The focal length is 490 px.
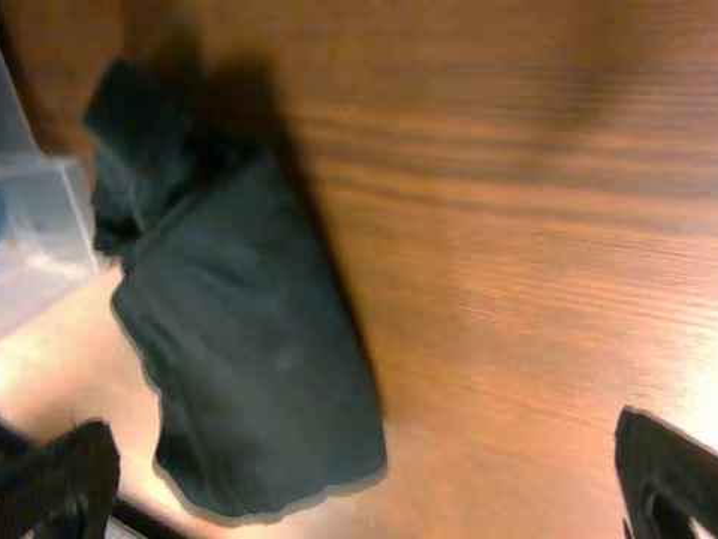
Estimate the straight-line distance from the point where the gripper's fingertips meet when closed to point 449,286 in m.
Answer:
0.090

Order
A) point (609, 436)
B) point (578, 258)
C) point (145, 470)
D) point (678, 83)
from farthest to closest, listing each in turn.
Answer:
point (145, 470) > point (609, 436) > point (578, 258) > point (678, 83)

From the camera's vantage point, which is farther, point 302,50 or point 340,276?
point 340,276

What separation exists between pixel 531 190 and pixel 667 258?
41 millimetres

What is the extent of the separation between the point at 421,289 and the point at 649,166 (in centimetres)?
8.1

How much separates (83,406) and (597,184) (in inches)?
16.35

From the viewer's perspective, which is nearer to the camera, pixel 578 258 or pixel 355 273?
pixel 578 258

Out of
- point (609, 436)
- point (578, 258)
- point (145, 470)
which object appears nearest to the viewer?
point (578, 258)

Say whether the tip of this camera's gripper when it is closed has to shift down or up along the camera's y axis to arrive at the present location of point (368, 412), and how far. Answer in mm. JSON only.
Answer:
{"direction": "down", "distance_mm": 27}

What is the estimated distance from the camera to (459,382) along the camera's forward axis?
7.45 inches

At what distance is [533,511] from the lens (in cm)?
20.0

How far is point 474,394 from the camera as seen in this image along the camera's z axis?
188 mm

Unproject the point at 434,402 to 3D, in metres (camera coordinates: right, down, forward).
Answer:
(0.031, 0.054, 0.200)

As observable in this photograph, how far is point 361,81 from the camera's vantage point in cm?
15.5

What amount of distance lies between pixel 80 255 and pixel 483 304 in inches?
9.51

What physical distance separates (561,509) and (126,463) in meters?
0.353

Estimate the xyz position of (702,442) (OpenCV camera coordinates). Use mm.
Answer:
(107, 54, 153)

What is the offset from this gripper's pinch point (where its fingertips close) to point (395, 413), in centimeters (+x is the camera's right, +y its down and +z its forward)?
(1.9, 2.9, 11.9)

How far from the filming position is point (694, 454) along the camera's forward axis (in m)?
0.076

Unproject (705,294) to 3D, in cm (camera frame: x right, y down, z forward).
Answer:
(9.5, 0.7, 13.4)

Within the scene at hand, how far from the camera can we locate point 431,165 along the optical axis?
15.6cm

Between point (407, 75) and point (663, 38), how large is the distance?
66 mm

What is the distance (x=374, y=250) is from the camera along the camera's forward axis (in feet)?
0.595

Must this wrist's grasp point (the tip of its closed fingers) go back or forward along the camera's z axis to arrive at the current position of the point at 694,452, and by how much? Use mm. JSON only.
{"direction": "back", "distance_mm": 19}

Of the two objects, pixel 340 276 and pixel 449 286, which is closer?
pixel 449 286

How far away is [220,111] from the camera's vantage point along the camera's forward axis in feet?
0.618

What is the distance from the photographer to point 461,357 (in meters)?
0.183
